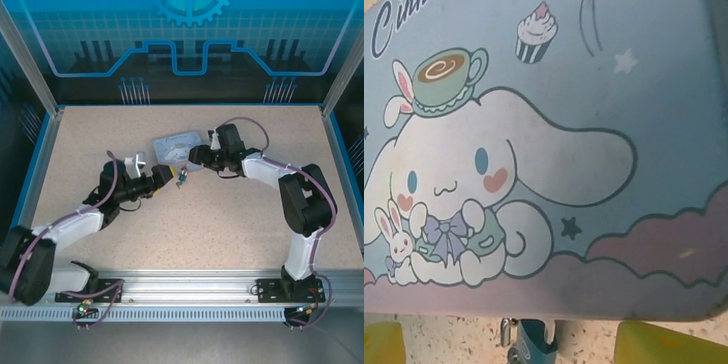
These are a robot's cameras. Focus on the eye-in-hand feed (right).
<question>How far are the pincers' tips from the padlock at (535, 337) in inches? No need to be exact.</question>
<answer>3 in</answer>
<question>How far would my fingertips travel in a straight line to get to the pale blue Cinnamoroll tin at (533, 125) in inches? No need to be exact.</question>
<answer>2 in</answer>
